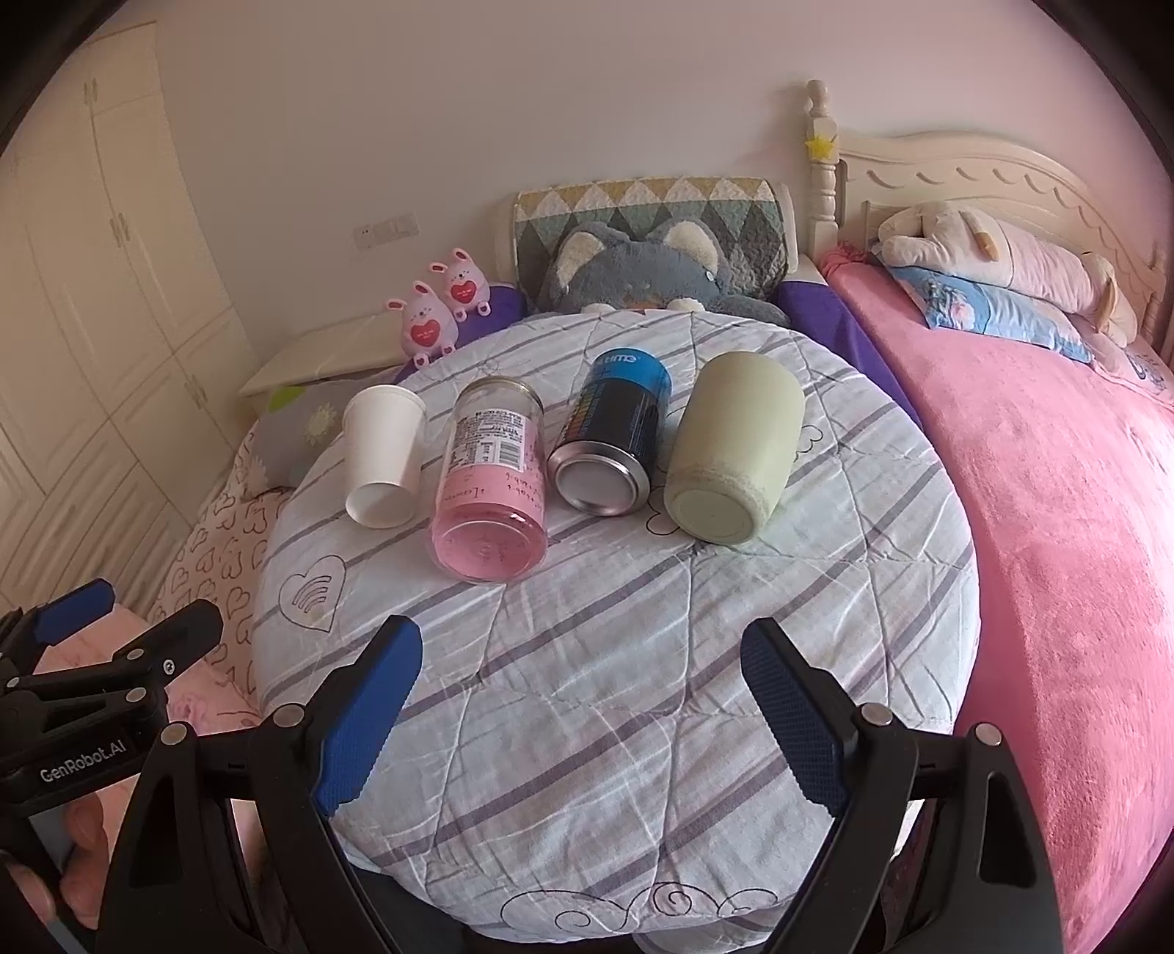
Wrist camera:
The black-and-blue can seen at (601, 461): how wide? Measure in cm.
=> 5.7 centimetres.
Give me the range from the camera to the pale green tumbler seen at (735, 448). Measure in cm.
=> 23.0 centimetres.
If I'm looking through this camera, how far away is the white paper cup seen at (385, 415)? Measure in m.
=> 0.313 metres.
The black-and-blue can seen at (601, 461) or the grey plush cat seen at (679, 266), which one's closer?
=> The black-and-blue can.
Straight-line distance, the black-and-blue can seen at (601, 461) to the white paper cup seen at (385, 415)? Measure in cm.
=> 17.2 centimetres.
